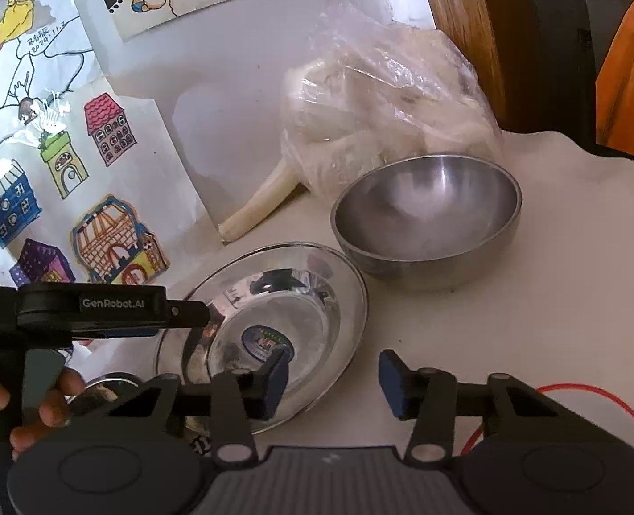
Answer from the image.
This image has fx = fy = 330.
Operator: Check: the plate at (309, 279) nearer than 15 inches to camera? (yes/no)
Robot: yes
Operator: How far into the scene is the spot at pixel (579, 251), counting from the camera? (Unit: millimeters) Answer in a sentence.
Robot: The estimated depth of the spot at pixel (579, 251) from the camera is 179 millimeters.
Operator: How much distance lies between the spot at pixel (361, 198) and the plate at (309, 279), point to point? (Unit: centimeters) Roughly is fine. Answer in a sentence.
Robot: The plate at (309, 279) lies at a distance from the spot at pixel (361, 198) of about 7 centimeters.
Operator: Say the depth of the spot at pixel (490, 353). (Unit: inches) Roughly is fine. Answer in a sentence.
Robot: Seen from the camera, the spot at pixel (490, 353) lies at a depth of 6 inches.
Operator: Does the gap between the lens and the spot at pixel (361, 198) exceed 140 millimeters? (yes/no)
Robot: yes
